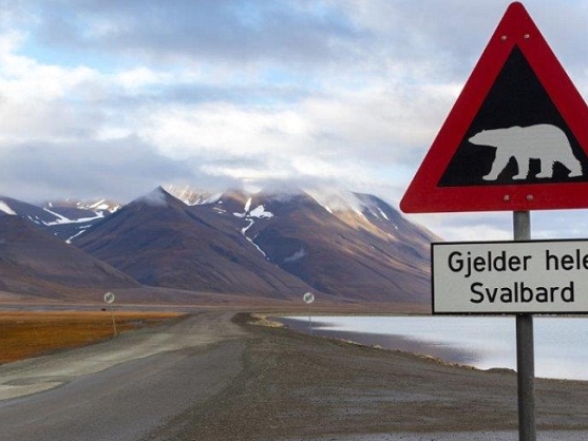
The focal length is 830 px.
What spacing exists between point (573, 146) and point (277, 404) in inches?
529

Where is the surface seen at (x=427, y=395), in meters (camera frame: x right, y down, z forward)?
(3.23, 4.25, 20.09)

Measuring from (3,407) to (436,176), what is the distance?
563 inches

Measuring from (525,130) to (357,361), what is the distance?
97.6 feet

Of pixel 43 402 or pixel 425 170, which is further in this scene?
pixel 43 402

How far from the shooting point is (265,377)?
24.5 metres

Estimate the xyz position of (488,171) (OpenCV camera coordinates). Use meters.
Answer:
(1.11, -0.28, 4.72)

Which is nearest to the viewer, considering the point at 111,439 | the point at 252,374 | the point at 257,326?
the point at 111,439

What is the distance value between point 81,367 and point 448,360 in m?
25.5

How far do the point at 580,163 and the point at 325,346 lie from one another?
135 feet

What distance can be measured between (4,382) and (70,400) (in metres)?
6.44

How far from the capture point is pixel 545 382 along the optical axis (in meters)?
25.8

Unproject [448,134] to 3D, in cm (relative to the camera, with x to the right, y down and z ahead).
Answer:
(90, -50, 486)

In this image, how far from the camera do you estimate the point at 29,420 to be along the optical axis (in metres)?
14.4

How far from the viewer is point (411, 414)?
15.3 metres

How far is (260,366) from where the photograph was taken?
93.4ft

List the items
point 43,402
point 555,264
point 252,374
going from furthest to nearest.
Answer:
point 252,374
point 43,402
point 555,264

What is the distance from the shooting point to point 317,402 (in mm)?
17742

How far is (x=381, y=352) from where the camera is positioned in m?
42.5

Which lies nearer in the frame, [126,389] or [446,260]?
[446,260]

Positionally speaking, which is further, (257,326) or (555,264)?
(257,326)

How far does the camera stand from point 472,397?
64.8 feet

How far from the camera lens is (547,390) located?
71.3ft
